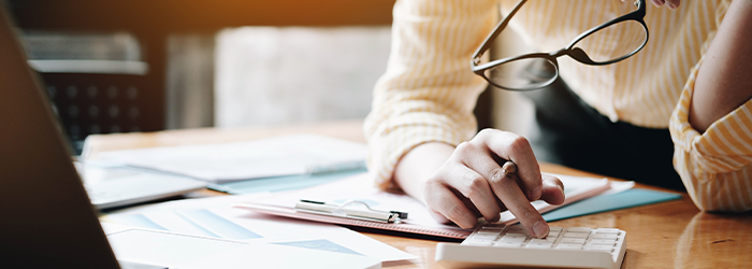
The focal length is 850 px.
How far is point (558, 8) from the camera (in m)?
0.711
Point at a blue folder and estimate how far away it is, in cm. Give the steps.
Position in the image: (610, 203)
Edge pixels: (543, 215), (679, 194)
Span in the image = √((679 - 543)² + (215 - 194)²) = 138 px
Physical span ≈ 10.2 cm
Depth = focal length · physical span / span in the image = 850 · 10.2 / 138 = 62.8 cm
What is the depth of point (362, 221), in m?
0.557
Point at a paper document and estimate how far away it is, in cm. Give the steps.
Position in the image: (405, 200)
Edge pixels: (241, 207), (627, 187)
Span in the image = √((627 - 241)² + (207 - 187)²) = 387 px
Physical span ≈ 29.1 cm
Depth = focal length · physical span / span in the image = 850 · 29.1 / 387 = 63.9 cm
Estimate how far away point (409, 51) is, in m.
0.759
